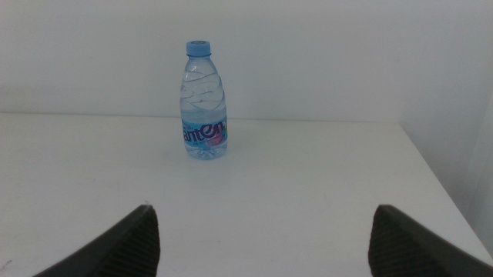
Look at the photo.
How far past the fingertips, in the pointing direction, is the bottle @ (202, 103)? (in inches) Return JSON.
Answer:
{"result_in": 14.4}
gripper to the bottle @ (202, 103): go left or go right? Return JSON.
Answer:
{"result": "left"}
